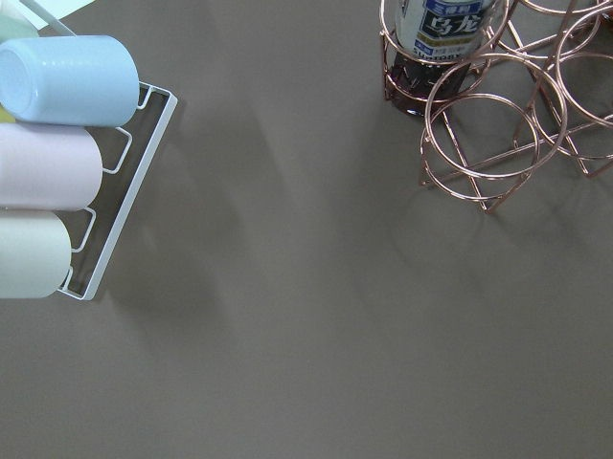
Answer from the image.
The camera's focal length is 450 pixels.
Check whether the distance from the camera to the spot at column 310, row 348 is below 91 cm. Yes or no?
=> yes
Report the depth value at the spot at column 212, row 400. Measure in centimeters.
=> about 40.3 cm
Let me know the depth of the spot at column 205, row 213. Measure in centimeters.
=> about 43.6 cm
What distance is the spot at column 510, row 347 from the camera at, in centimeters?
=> about 36.6 cm
